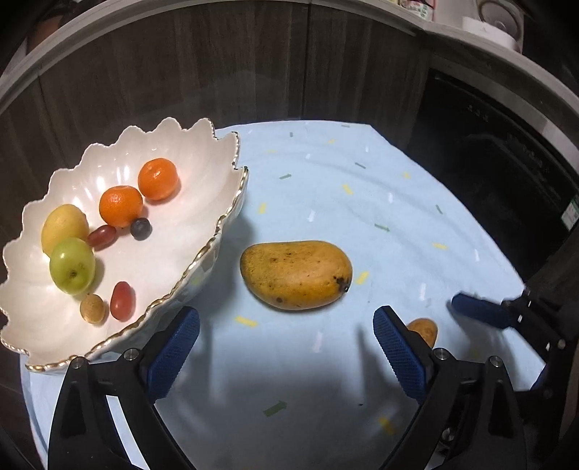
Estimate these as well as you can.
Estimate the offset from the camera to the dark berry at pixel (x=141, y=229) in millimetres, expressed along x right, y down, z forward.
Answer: (-130, -15, 169)
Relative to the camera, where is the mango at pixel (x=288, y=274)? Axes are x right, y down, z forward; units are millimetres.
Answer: (1, 17, 132)
